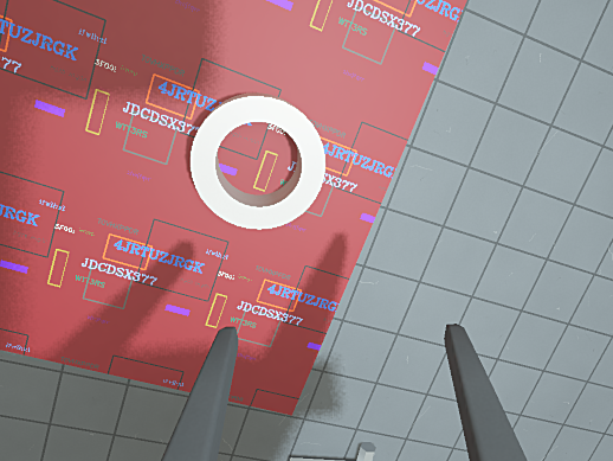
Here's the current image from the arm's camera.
What's the distance from my viewpoint to the spot at (496, 226) (cm)? Round it.
25
how far the spot at (318, 445) from the spot at (60, 180)
(Unit: cm) Round it.
18
how far away is the book at (115, 116) from the spot at (328, 117)
(Unit: cm) Round it.
8
Estimate how far from the lens the book at (115, 116) is. (Unit: cm) Round it.
21
how far away is the spot at (161, 51) from the spot at (156, 372)
(Unit: cm) Round it.
14
